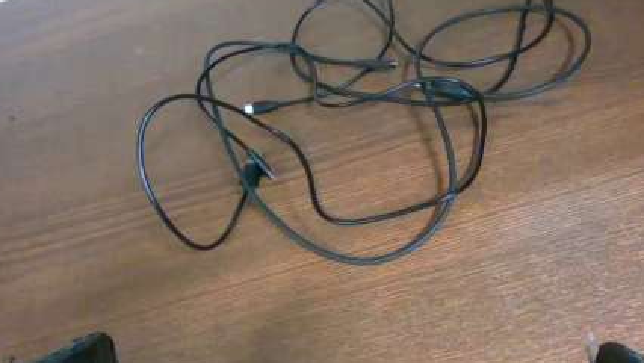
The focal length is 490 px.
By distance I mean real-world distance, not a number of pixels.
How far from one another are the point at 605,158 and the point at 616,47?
0.357ft

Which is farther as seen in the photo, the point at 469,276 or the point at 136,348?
the point at 136,348

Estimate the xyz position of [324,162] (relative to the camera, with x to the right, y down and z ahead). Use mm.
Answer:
(3, -14, 370)

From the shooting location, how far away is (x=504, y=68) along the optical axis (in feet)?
1.24

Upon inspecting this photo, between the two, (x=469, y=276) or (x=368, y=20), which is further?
(x=368, y=20)

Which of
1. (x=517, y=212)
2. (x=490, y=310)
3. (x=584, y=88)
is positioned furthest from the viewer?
(x=584, y=88)

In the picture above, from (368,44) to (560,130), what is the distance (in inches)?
7.20

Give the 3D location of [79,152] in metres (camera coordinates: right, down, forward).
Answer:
(-0.211, -0.026, 0.446)

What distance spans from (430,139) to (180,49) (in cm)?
28.0

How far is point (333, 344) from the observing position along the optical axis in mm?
290

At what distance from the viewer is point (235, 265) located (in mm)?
339

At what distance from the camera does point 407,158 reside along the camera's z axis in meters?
0.35

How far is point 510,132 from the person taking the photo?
1.124 ft

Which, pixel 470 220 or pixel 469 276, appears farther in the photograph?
pixel 470 220

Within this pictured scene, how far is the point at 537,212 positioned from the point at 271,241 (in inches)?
6.98

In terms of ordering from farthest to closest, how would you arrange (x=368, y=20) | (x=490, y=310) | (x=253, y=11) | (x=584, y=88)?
1. (x=253, y=11)
2. (x=368, y=20)
3. (x=584, y=88)
4. (x=490, y=310)

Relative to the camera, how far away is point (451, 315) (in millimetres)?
281

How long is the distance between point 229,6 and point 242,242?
0.943 ft

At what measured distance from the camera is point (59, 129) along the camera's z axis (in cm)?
47.2

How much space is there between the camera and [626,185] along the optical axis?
0.975ft

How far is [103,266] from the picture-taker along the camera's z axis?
366mm

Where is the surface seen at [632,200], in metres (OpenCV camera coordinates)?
(0.194, 0.012, 0.291)

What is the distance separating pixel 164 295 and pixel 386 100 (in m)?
0.22
